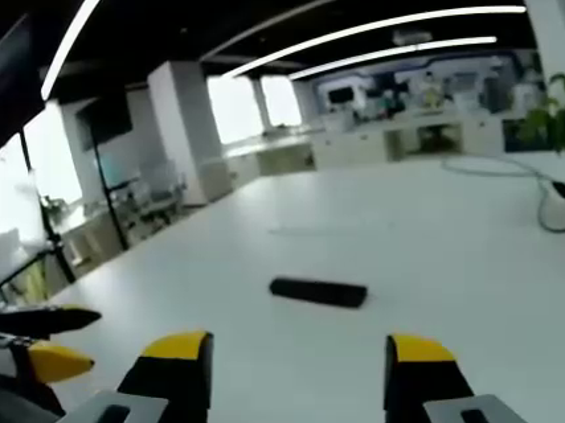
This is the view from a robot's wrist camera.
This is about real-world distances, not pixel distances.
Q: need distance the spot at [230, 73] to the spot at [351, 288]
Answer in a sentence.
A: As the crow flies, the spot at [230, 73] to the spot at [351, 288] is 16.1ft.
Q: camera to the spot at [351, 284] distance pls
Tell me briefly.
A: The spot at [351, 284] is at a depth of 1.2ft.
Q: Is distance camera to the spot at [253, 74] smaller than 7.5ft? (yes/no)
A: No.
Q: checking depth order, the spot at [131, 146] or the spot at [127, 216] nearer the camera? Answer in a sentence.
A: Between the spot at [131, 146] and the spot at [127, 216], the one closer to the camera is the spot at [127, 216].
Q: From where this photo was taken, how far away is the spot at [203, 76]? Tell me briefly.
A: The scene depth at the spot at [203, 76] is 12.7ft.
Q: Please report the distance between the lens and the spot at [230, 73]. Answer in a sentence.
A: The distance between the lens and the spot at [230, 73] is 14.6ft.
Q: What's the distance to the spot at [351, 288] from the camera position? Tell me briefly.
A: The camera is separated from the spot at [351, 288] by 1.2ft.
